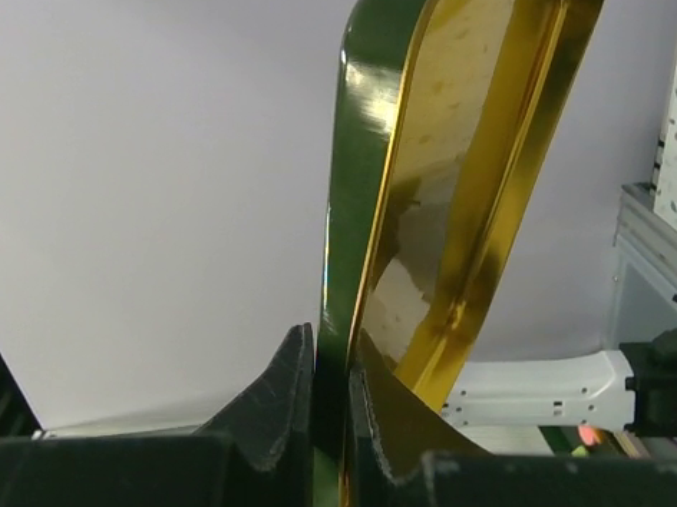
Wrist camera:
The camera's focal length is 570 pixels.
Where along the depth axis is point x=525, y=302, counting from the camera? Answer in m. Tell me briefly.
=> About 0.846 meters.
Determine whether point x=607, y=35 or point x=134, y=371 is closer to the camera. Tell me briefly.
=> Going with point x=607, y=35.
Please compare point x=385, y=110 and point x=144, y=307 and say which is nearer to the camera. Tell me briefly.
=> Looks like point x=385, y=110.
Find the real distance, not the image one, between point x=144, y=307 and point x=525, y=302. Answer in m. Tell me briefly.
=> Best guess: 0.557 meters.
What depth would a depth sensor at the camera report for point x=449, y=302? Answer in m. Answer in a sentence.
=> It's roughly 0.227 meters from the lens.
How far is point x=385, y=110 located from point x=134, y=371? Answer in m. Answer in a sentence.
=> It comes to 0.842 meters.
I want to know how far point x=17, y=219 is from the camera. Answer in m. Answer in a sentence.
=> The camera is 0.708 meters from point x=17, y=219.
